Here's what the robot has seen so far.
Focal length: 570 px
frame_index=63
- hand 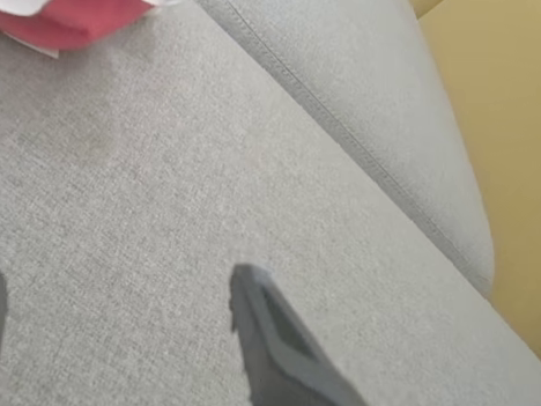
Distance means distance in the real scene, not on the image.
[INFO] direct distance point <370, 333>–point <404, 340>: 34 millimetres
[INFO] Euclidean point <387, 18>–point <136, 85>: 763 millimetres
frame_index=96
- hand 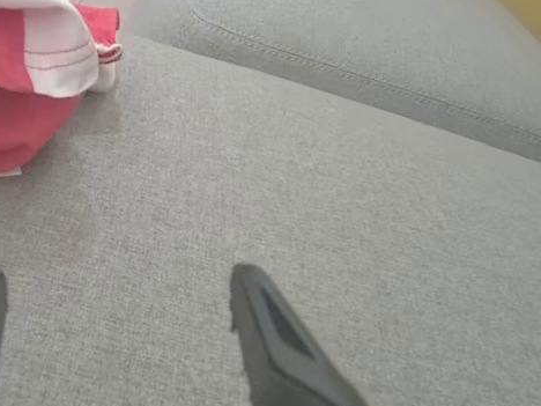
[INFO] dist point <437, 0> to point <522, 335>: 598 millimetres
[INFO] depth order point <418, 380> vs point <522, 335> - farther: point <522, 335>
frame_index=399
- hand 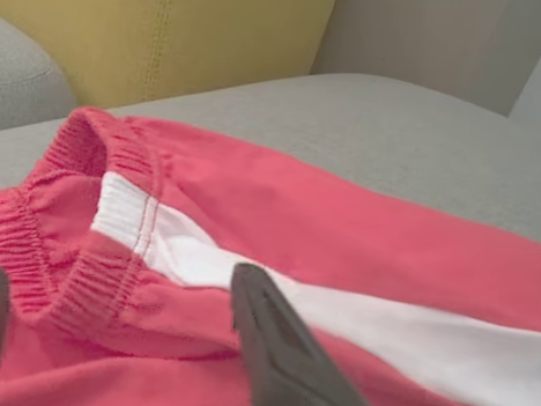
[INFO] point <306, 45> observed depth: 719 millimetres
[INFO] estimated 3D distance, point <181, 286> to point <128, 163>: 44 millimetres
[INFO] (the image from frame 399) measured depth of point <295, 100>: 480 millimetres
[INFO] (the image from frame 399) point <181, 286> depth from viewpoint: 150 millimetres
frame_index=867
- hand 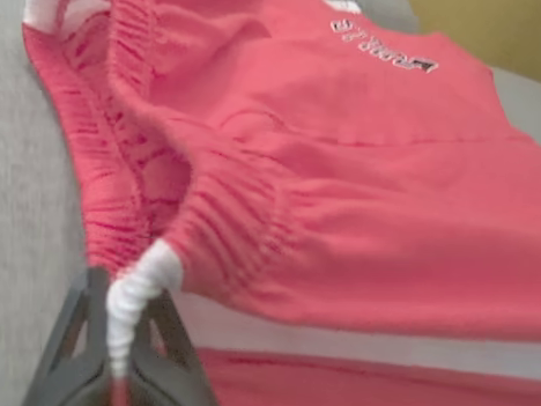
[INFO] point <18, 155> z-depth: 162 millimetres
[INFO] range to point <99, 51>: 194 millimetres
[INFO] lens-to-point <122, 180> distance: 156 millimetres
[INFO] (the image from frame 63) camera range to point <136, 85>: 254 millimetres
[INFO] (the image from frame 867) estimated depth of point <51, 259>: 143 millimetres
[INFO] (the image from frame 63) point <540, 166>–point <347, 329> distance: 783 millimetres
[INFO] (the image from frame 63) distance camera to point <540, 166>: 971 millimetres
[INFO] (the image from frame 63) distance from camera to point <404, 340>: 325 millimetres
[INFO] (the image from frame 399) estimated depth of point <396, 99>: 540 millimetres
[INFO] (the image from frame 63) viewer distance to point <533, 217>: 904 millimetres
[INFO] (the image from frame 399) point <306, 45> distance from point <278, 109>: 300 millimetres
